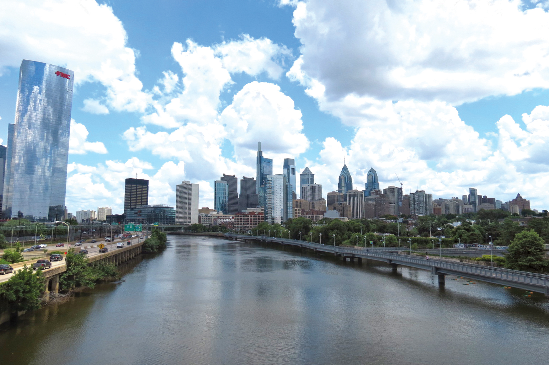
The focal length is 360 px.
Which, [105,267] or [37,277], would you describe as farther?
[105,267]

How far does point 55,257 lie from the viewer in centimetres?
5544

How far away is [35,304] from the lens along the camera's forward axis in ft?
117

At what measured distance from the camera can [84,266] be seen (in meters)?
51.6

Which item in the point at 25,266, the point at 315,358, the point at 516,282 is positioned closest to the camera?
the point at 315,358

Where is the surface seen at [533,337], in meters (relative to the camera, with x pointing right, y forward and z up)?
(24.69, 34.06, -14.81)

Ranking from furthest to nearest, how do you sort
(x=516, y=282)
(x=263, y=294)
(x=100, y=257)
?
(x=100, y=257) > (x=263, y=294) > (x=516, y=282)

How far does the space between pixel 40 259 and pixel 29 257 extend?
690 inches

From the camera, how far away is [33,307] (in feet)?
117

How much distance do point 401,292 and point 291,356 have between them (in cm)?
3183

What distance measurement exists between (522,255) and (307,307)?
130 ft

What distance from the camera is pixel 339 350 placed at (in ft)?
99.9

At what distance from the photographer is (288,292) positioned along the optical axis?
2131 inches

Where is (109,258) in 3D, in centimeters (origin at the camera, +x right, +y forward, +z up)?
(-3426, 7412, -1578)

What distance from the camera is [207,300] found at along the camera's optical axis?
48.9 meters

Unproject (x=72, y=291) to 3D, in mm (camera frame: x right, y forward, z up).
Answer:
(-28475, 50250, -15400)

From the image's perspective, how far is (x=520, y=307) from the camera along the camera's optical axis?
149ft

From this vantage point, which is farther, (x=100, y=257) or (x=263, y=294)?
(x=100, y=257)

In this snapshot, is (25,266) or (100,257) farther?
(100,257)

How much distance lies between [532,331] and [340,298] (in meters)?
21.9

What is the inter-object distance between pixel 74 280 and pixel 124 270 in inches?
1139

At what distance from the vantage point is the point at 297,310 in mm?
43281

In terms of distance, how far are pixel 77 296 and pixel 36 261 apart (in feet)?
25.2
